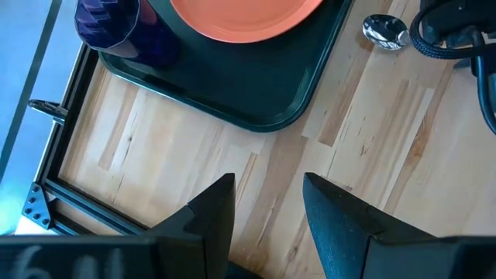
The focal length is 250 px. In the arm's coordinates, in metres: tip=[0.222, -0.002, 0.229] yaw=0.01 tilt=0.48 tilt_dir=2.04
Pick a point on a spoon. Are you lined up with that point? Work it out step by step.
Spoon: at (384, 28)
Going straight down, the gripper lands at: (298, 169)
Error right in the image ≈ 0.112 m
Error up in the image ≈ 0.175 m
Image right, in the arm's axes = (cos(yaw), sin(yaw)) = (cos(0.01), sin(0.01)) = (1.000, 0.010)
Image up, in the arm's axes = (-sin(yaw), cos(yaw)) = (-0.010, 1.000)
Move = error right × image right + error up × image up = 0.112 × (1.000, 0.010) + 0.175 × (-0.010, 1.000) = (0.110, 0.176) m
Target = tip + move = (0.222, -0.002) + (0.110, 0.176) = (0.332, 0.174) m
Length of the move = √(0.110² + 0.176²) = 0.208 m
Lined up (within 0.02 m)? 0.208 ≥ 0.02, so no
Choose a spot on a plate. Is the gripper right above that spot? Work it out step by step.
Plate: at (238, 22)
Going straight down, the gripper lands at: (298, 169)
Error right in the image ≈ -0.080 m
Error up in the image ≈ 0.212 m
Image right, in the arm's axes = (cos(yaw), sin(yaw)) = (cos(0.01), sin(0.01)) = (1.000, 0.010)
Image up, in the arm's axes = (-sin(yaw), cos(yaw)) = (-0.010, 1.000)
Move = error right × image right + error up × image up = -0.080 × (1.000, 0.010) + 0.212 × (-0.010, 1.000) = (-0.082, 0.211) m
Target = tip + move = (0.222, -0.002) + (-0.082, 0.211) = (0.140, 0.209) m
Length of the move = √((-0.082)² + 0.211²) = 0.226 m
Lined up (within 0.02 m)? 0.226 ≥ 0.02, so no
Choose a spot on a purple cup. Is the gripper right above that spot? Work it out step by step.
Purple cup: at (121, 27)
Going straight down, the gripper lands at: (298, 169)
Error right in the image ≈ -0.193 m
Error up in the image ≈ 0.166 m
Image right, in the arm's axes = (cos(yaw), sin(yaw)) = (cos(0.01), sin(0.01)) = (1.000, 0.010)
Image up, in the arm's axes = (-sin(yaw), cos(yaw)) = (-0.010, 1.000)
Move = error right × image right + error up × image up = -0.193 × (1.000, 0.010) + 0.166 × (-0.010, 1.000) = (-0.195, 0.164) m
Target = tip + move = (0.222, -0.002) + (-0.195, 0.164) = (0.027, 0.162) m
Length of the move = √((-0.195)² + 0.164²) = 0.255 m
Lined up (within 0.02 m)? 0.255 ≥ 0.02, so no
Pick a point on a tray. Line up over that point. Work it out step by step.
Tray: at (246, 82)
Going straight down, the gripper lands at: (298, 169)
Error right in the image ≈ -0.070 m
Error up in the image ≈ 0.125 m
Image right, in the arm's axes = (cos(yaw), sin(yaw)) = (cos(0.01), sin(0.01)) = (1.000, 0.010)
Image up, in the arm's axes = (-sin(yaw), cos(yaw)) = (-0.010, 1.000)
Move = error right × image right + error up × image up = -0.070 × (1.000, 0.010) + 0.125 × (-0.010, 1.000) = (-0.071, 0.124) m
Target = tip + move = (0.222, -0.002) + (-0.071, 0.124) = (0.151, 0.122) m
Length of the move = √((-0.071)² + 0.124²) = 0.143 m
Lined up already (within 0.02 m)? 0.143 ≥ 0.02, so no
